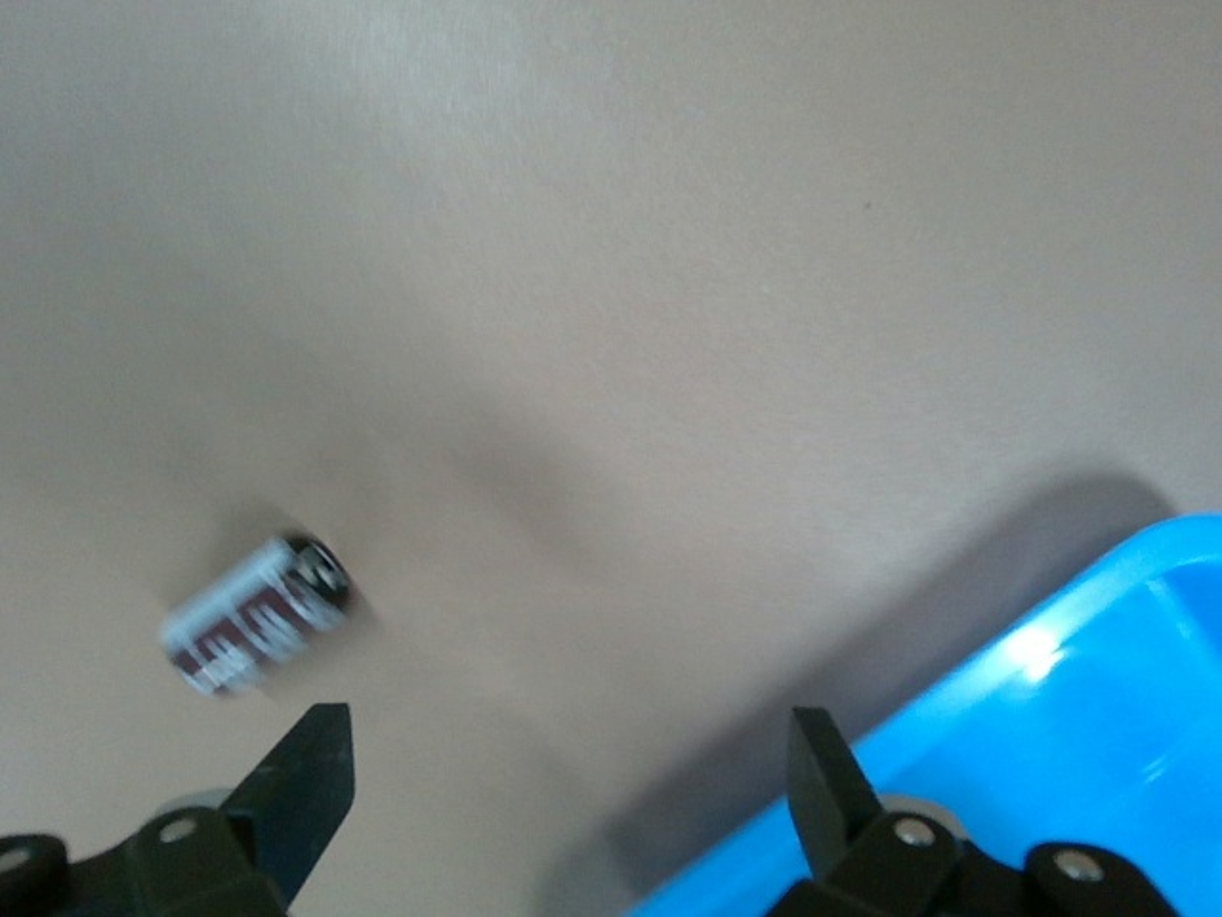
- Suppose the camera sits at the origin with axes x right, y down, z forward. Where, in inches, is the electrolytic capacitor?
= [-3.7, 1.4, 8.3]
